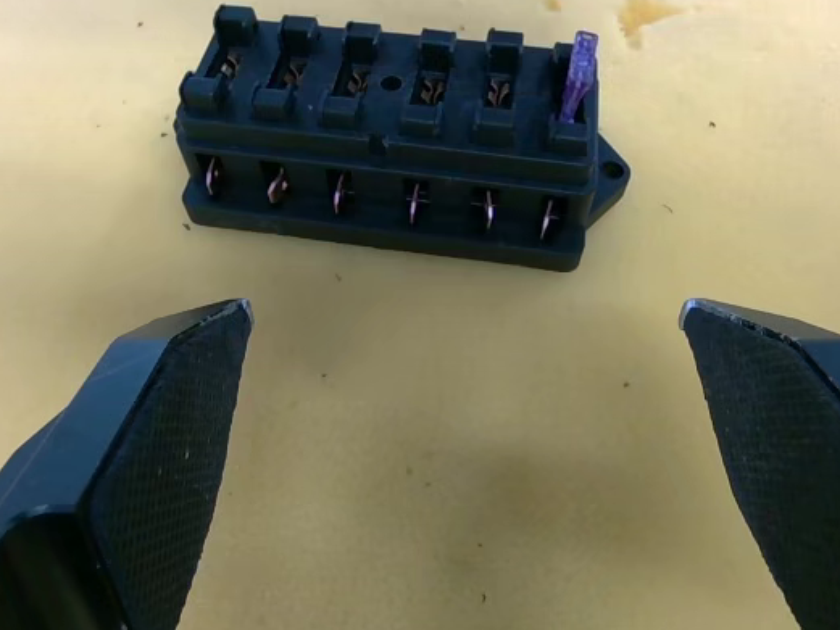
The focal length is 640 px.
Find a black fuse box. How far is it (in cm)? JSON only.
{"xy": [389, 142], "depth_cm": 12.9}
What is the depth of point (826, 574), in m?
0.069
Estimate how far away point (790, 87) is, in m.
0.160
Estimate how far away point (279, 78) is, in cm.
14.3
